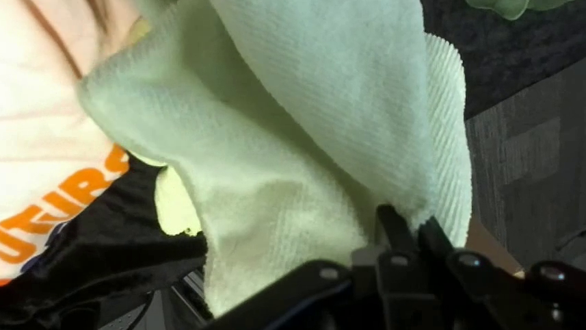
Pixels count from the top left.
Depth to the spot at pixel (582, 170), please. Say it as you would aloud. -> Two hundred ten centimetres
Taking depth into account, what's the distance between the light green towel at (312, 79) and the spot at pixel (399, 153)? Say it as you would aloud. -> Four centimetres
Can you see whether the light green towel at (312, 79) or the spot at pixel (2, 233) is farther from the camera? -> The spot at pixel (2, 233)
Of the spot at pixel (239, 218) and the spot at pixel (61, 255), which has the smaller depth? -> The spot at pixel (239, 218)
